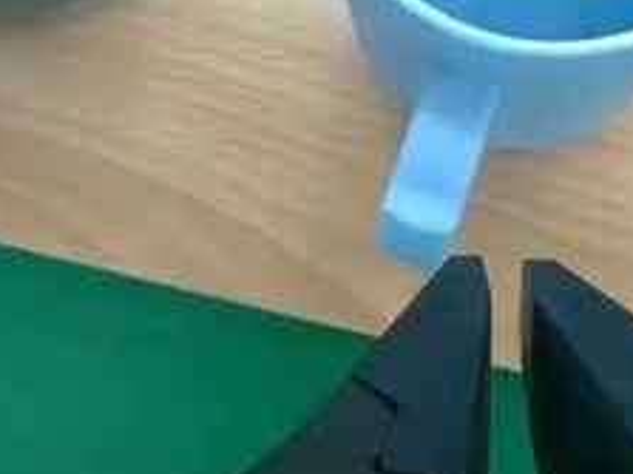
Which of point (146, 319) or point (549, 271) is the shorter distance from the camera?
point (549, 271)
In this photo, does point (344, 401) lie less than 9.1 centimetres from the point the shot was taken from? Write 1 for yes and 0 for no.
1
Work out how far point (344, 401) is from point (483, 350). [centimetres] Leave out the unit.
1.5
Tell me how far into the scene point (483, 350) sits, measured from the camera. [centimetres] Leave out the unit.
8.2
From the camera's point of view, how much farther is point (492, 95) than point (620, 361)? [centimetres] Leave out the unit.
9.1
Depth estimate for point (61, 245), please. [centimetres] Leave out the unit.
25.1
